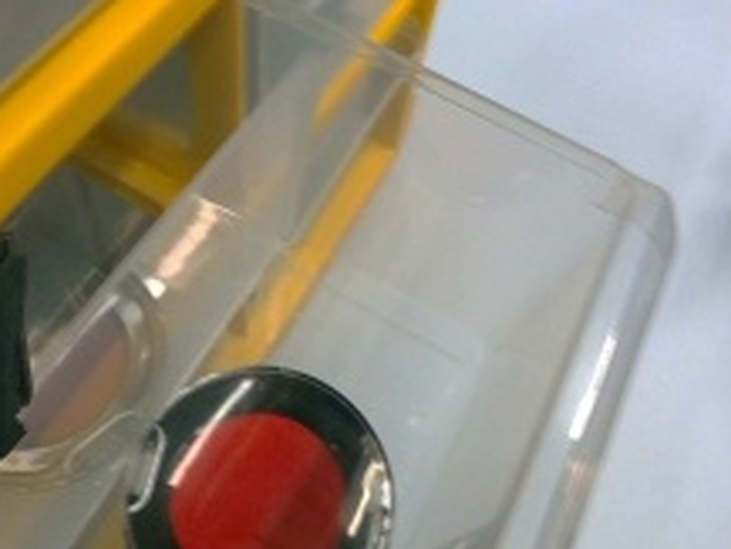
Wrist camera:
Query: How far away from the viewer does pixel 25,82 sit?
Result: 10.7cm
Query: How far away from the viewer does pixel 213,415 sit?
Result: 17.3cm
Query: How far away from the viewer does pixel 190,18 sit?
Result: 13.0cm
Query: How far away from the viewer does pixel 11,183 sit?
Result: 10.5cm
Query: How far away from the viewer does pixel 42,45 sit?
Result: 10.6cm
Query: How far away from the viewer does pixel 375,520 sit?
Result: 17.1cm
